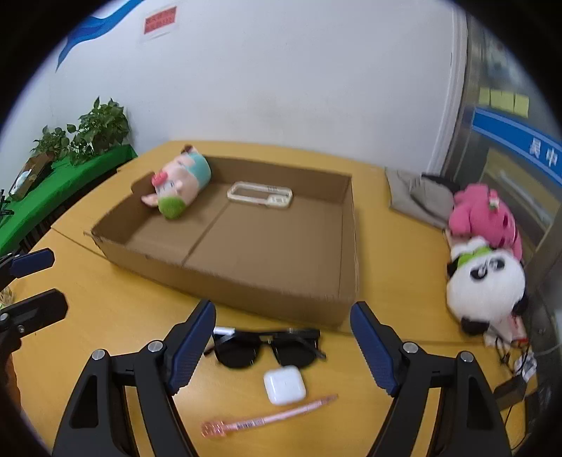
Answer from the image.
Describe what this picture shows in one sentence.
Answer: A wrist or gripper camera looks over a yellowish tabletop holding an open cardboard box and several small items, with stuffed toys off to the right and a green-covered table with plants to the left.
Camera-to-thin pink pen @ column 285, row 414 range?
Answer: Depth: 18.6 cm.
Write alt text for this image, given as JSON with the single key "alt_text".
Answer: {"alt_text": "Black gripper fingers over a light wooden table with an open cardboard box and assorted small objects"}
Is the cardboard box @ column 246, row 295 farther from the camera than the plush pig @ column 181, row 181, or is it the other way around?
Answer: The plush pig, I'd say.
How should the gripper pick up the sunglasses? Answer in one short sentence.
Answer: Grip them gently by the frame and avoid touching the lenses.
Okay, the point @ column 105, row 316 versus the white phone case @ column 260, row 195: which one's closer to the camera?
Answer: The point @ column 105, row 316 is nearer.
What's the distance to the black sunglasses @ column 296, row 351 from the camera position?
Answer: 24.8 cm from the camera.
